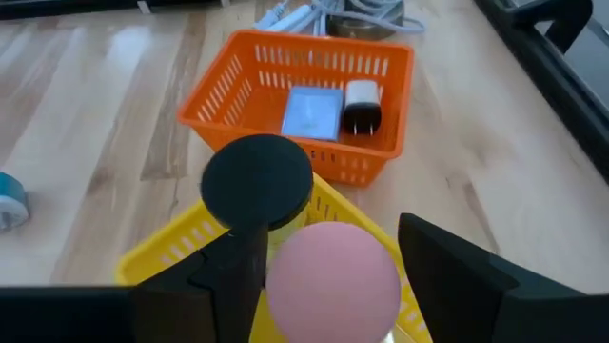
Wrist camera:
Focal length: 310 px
With focus locked on the light-blue block seen at column 311, row 112, does the black cylinder seen at column 258, row 179 sit in front of the focus or behind the focus?
Answer:
In front of the focus
A robot must reject the incorrect claim about distance to the camera. Which does it reject: the black cylinder seen at column 258, row 179 is nearer or the pink cylinder seen at column 332, row 272 is nearer?
Answer:
The black cylinder is nearer
If this image loads line by line from the bottom up, which of the light-blue block seen at column 311, row 112 or the black cylinder seen at column 258, row 179 appears on screen first?
Answer:
The black cylinder
A rangefinder aimed at the pink cylinder seen at column 332, row 272 accidentally measured the light-blue block seen at column 311, row 112 instead. Is the resulting reading for the pink cylinder seen at column 332, row 272 too low or too high?
Answer:
Too high
In OpenGL-style texture coordinates with v = 0 at the bottom of the image, which has the greater v, the pink cylinder seen at column 332, row 272 or the light-blue block seen at column 311, row 112?
Answer:
The light-blue block
